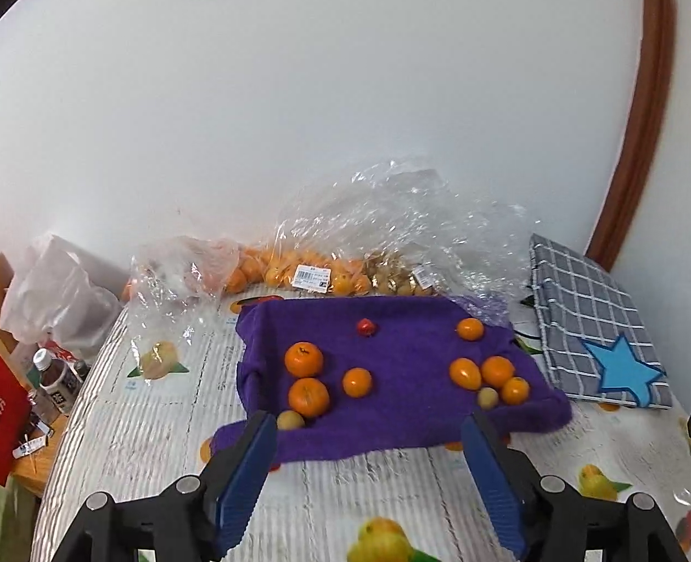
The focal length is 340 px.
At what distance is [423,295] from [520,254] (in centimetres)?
16.2

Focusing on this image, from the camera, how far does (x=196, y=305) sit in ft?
1.431

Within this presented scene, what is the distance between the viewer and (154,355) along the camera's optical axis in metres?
0.368

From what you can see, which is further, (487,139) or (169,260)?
(487,139)

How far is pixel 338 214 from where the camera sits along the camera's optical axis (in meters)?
0.547

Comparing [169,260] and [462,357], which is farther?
[169,260]

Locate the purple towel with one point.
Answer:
[403, 389]

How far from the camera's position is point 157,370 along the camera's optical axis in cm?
36.0

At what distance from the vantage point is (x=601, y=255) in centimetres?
61.8

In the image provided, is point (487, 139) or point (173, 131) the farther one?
point (487, 139)

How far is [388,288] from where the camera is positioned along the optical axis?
51.5 cm

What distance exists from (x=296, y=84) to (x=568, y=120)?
48.7 centimetres

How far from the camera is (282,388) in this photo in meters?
0.355

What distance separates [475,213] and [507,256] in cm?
9.4

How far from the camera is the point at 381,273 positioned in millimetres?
530

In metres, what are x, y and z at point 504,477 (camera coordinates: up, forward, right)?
(-0.049, 0.068, 0.040)

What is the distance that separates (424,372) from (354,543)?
0.711ft

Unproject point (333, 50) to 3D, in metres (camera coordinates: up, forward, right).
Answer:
(0.348, 0.422, -0.025)
